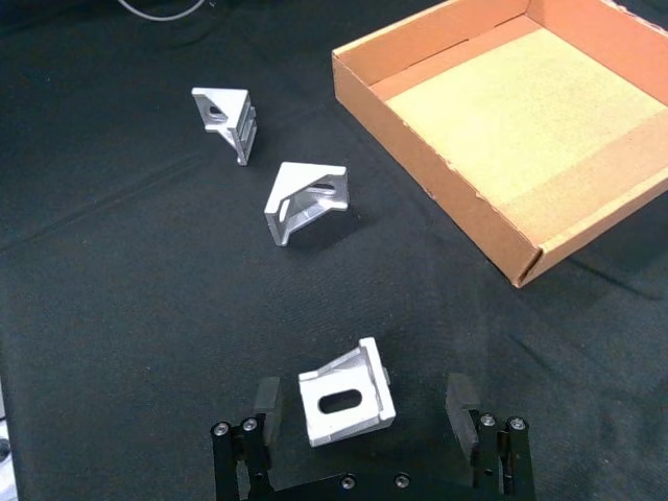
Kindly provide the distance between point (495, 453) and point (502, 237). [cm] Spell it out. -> thirteen centimetres
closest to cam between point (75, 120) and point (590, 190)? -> point (590, 190)
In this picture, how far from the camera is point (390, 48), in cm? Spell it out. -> thirty-one centimetres
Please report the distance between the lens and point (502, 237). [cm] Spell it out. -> twenty-two centimetres
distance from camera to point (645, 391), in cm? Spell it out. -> twenty-one centimetres
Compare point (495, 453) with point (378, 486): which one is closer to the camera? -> point (378, 486)
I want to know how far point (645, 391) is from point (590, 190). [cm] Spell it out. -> thirteen centimetres
